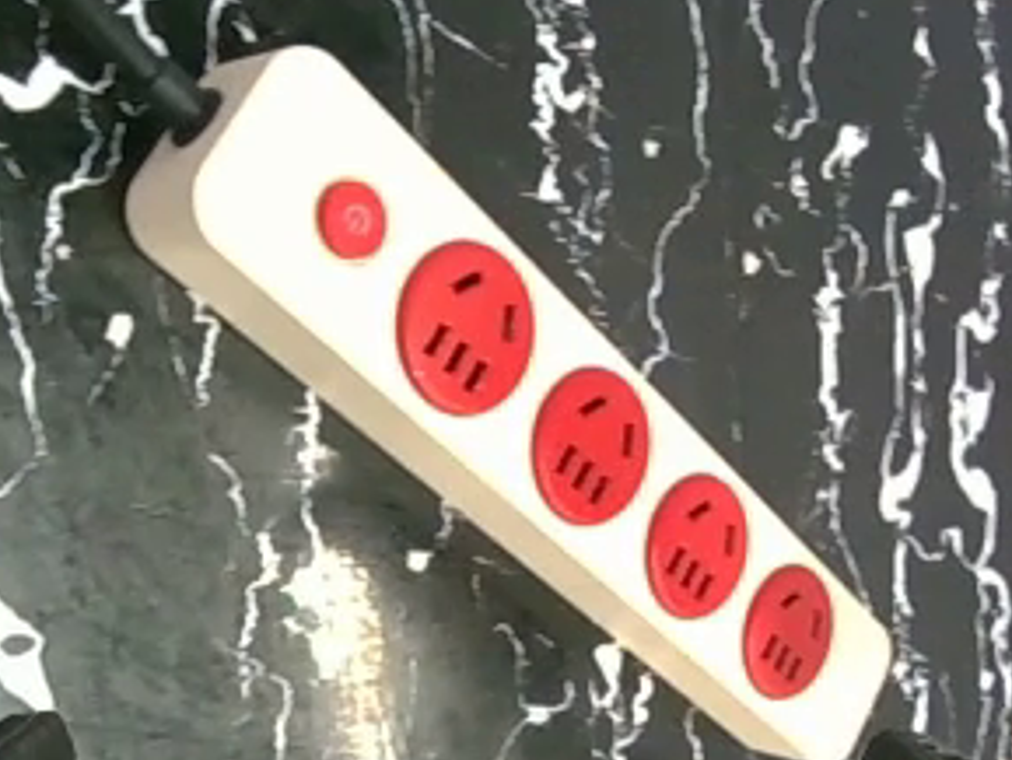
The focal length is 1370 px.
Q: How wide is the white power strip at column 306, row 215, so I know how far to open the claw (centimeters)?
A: I'd put it at 5.2 centimetres.
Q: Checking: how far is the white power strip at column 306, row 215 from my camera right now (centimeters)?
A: Roughly 26.4 centimetres.
